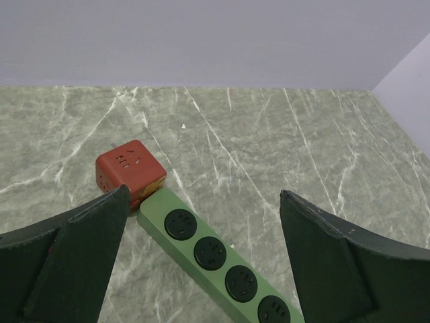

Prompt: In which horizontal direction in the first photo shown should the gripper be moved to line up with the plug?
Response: Left.

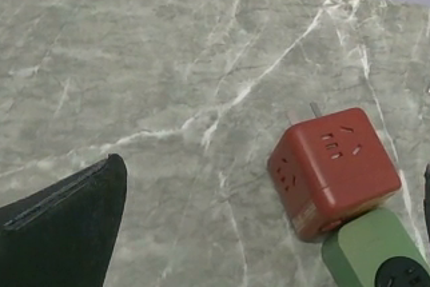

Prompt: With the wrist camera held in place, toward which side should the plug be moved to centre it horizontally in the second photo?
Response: Left.

